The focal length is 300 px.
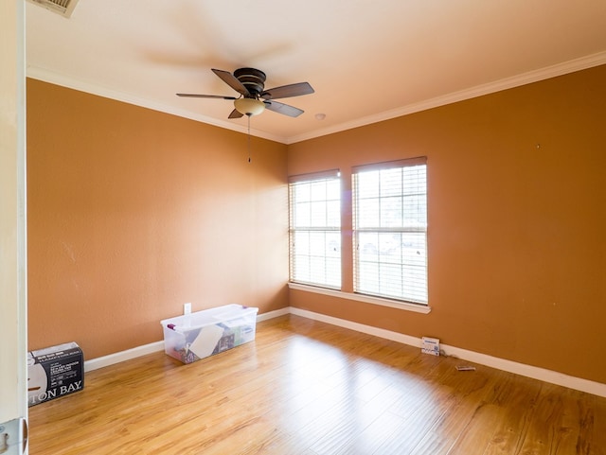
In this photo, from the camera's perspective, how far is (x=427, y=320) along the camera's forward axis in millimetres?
3346

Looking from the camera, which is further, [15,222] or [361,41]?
[361,41]

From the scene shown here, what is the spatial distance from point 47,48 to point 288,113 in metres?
1.93

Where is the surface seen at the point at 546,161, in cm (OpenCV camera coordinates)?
(214, -58, 266)

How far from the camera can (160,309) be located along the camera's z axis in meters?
3.35

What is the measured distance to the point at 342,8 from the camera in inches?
74.6

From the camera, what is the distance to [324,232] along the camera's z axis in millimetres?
4371

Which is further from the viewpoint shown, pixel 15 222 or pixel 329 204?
pixel 329 204

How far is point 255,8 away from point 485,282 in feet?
9.98

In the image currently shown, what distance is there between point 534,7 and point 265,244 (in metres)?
3.64

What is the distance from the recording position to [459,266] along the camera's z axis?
3146 millimetres

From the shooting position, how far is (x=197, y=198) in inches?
145

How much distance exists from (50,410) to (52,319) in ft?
2.48

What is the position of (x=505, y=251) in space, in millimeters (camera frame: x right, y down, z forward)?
(1920, 225, 2881)

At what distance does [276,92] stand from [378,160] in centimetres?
174

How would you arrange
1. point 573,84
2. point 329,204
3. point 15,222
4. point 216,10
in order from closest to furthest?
point 15,222 < point 216,10 < point 573,84 < point 329,204

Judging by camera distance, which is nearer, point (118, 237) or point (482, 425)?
point (482, 425)

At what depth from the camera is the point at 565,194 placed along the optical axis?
2576 mm

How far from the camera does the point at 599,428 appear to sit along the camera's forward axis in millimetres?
2039

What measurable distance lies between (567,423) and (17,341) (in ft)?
9.98

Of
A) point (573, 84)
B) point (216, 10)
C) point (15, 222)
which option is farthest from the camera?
point (573, 84)

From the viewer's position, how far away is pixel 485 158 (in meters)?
2.98

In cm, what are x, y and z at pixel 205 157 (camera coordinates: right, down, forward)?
(-121, -87, 377)
